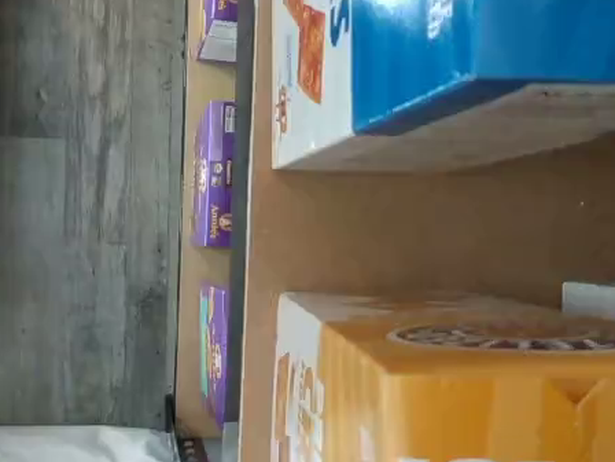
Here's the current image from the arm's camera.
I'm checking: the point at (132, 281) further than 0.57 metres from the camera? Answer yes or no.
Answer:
yes
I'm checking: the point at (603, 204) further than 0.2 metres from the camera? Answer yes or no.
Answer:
yes
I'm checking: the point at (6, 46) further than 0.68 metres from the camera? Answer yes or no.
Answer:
yes
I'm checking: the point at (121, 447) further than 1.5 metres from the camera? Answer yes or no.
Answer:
no
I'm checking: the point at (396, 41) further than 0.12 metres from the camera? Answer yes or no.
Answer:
yes
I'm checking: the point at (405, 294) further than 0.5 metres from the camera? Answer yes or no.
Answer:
no
